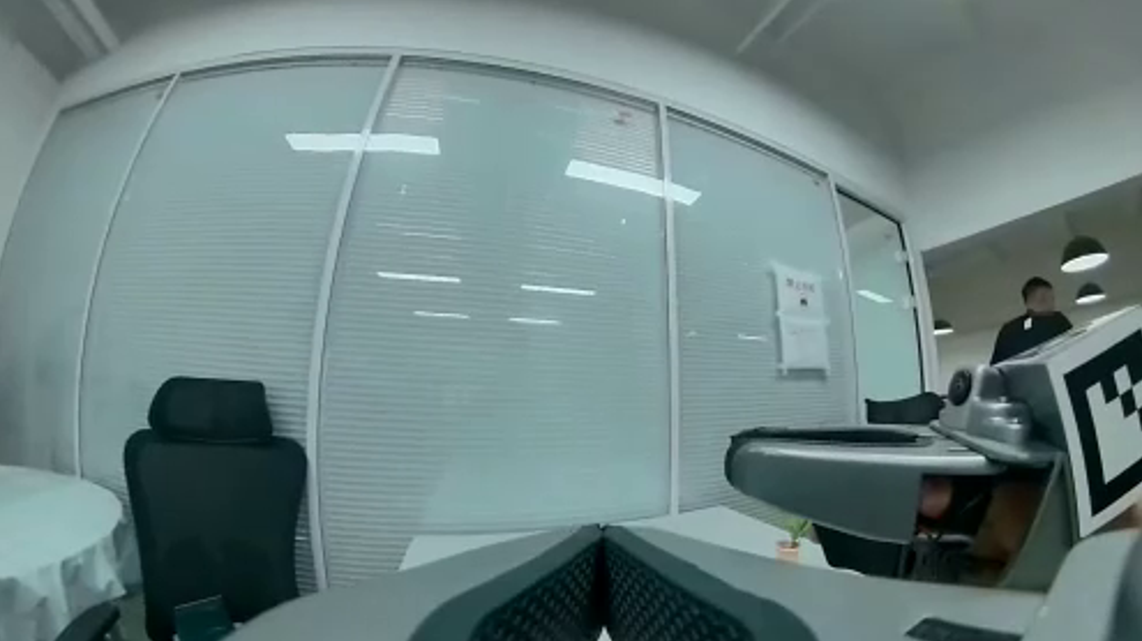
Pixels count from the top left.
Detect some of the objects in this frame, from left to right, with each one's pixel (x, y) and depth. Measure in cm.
1. white paper sheet: [804, 342]; 142.7 cm
2. black office chair: [919, 409]; 112.9 cm

